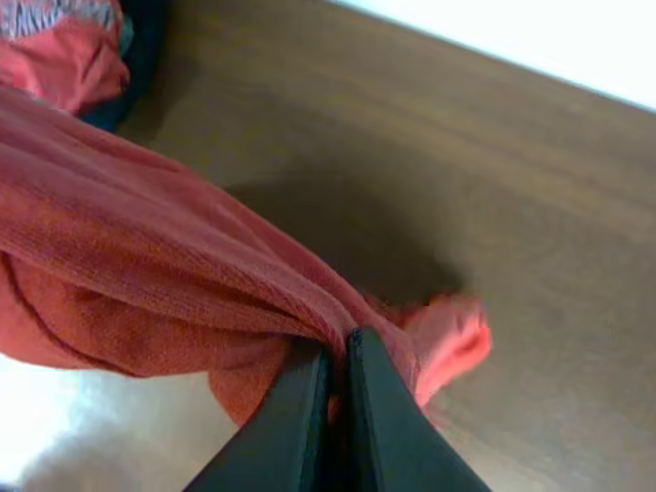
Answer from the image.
Query: Which is more close to camera, the point at x=92, y=384 or the point at x=168, y=289?
Result: the point at x=168, y=289
Query: Of the point at x=375, y=208 and the point at x=241, y=320, which lies nearer to the camera?
Result: the point at x=241, y=320
Query: How far does the camera sit from the point at x=566, y=275?
Result: about 467 mm
Query: What distance is the point at x=108, y=377 from the camera at?
Result: about 528 mm
Query: What's the distance from my viewpoint to the point at x=293, y=235?
Result: about 527 mm
Query: How much is the distance from the point at x=566, y=275 to the point at x=241, y=320?
Result: about 459 mm
Query: Not the pixel distance, the real one: how far is the point at x=92, y=384 from the point at x=168, y=289?
Result: about 516 mm
